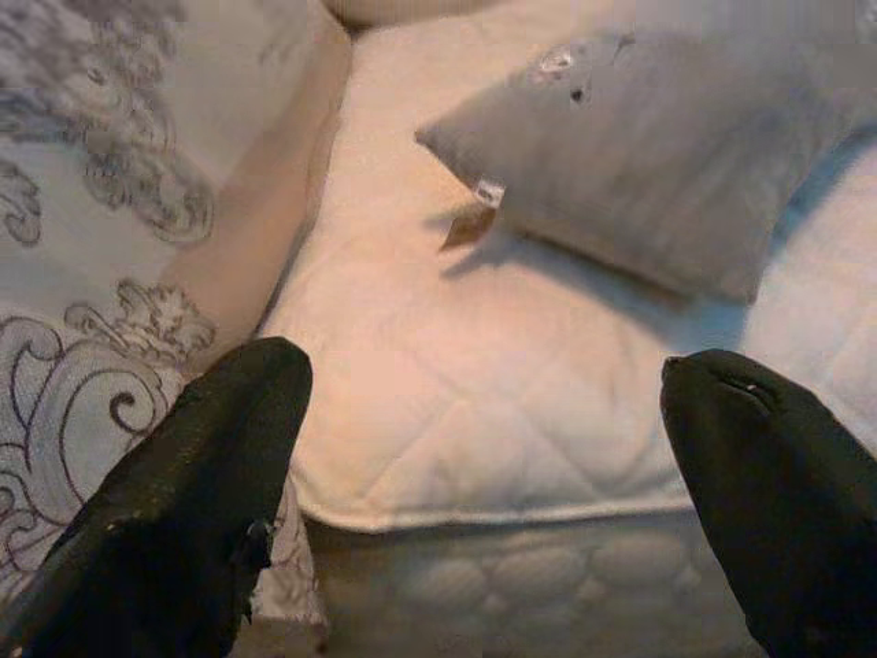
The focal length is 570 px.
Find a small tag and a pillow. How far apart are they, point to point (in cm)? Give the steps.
Small tag: pixel (470, 226), depth ≈ 44.9 cm
Pillow: pixel (650, 151), depth ≈ 33.4 cm
Difference in the image plane ≈ 10.4 cm
Depth difference = 44.9 − 33.4 = 11.5 cm
Total distance = √(difference in the image plane² + depth difference²) = √(10.4² + 11.5²) = 15.5 cm
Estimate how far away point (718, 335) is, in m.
0.37
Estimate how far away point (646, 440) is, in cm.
35.1
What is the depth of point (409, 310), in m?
0.43
